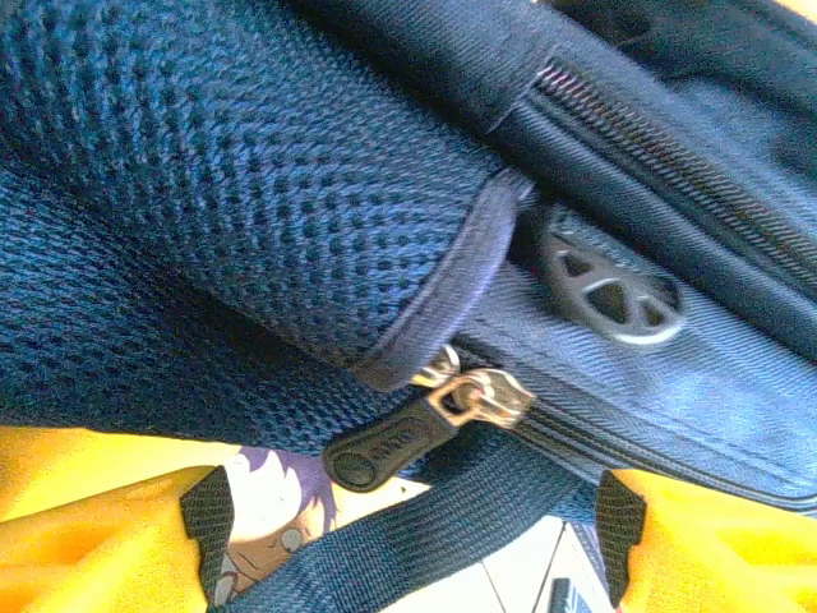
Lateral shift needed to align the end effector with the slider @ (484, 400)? Right 0.5 inches
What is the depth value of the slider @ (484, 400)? Approximately 3.7 inches
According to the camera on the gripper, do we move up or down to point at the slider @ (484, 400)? Up
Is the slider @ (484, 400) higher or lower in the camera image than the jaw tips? Higher
